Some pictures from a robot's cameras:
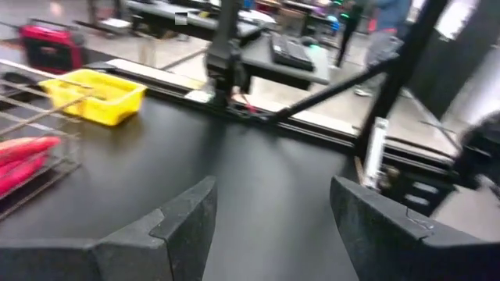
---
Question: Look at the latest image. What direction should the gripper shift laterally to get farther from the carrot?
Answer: right

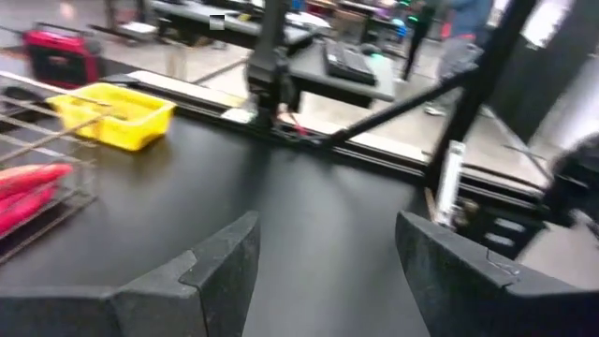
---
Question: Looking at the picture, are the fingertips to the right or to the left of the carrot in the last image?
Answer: right

